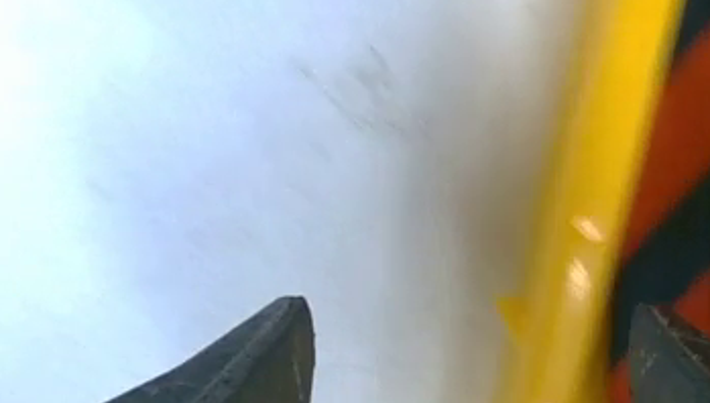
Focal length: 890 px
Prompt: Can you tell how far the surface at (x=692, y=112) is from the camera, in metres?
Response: Somewhere near 0.201m.

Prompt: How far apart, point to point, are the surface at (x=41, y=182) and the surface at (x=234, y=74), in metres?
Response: roughly 0.054m

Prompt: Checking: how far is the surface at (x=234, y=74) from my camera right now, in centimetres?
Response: It's roughly 22.1cm from the lens.

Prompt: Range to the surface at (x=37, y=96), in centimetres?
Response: Estimated at 22.1cm.

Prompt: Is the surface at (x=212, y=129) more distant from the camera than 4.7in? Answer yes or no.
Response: Yes

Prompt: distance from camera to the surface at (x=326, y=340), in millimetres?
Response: Around 250mm.

